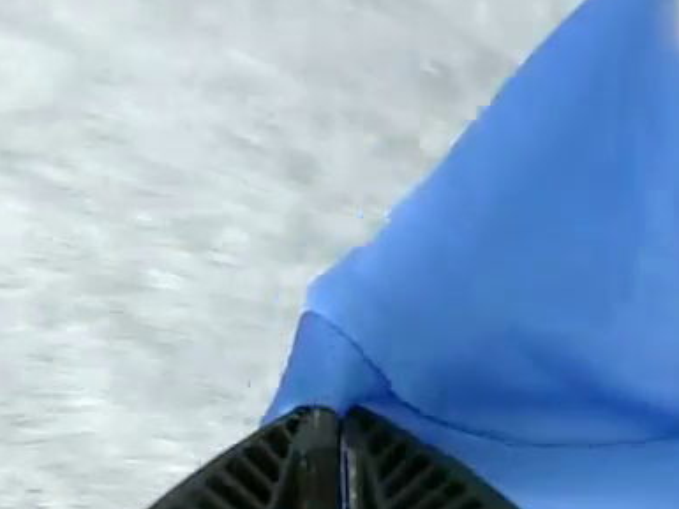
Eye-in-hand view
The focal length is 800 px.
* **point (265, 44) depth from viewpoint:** 7 inches
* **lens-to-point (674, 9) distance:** 7 inches
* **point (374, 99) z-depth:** 7 inches
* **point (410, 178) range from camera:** 8 inches
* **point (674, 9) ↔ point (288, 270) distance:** 4 inches
